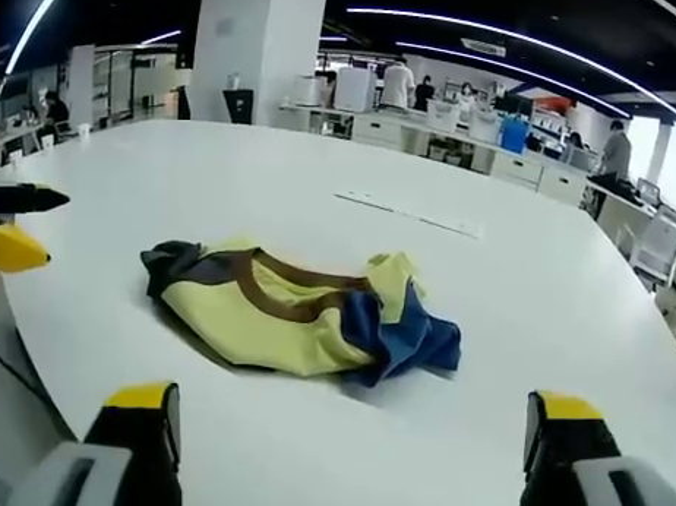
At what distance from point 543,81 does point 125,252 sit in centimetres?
705.3

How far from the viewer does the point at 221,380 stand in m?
0.222

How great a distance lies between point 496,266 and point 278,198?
40.3cm

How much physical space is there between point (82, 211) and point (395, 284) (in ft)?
1.903

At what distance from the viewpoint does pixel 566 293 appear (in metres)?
0.386

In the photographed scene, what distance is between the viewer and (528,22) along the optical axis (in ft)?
9.477

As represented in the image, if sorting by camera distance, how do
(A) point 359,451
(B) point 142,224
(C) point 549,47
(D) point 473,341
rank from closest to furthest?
(A) point 359,451
(D) point 473,341
(B) point 142,224
(C) point 549,47

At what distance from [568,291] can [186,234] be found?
1.964ft

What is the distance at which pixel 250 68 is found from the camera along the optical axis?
246.8cm

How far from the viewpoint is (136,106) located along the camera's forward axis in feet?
15.294

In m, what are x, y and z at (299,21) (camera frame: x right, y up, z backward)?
(-0.429, 2.428, -2.546)

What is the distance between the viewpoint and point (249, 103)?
2540 millimetres

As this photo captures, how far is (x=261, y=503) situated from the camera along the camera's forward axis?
0.141m

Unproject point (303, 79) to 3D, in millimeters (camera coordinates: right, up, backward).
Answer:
(-318, 1548, -2435)

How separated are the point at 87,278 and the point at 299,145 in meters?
0.840

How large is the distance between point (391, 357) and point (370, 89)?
262.3 centimetres

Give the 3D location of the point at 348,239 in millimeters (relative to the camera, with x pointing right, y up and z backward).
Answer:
(16, 20, -458)

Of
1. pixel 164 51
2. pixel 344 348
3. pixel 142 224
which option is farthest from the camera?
pixel 164 51

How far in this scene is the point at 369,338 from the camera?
0.235 m

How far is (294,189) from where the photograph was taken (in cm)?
62.2

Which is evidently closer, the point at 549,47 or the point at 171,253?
the point at 171,253

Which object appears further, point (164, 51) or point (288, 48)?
point (164, 51)

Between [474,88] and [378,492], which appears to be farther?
[474,88]
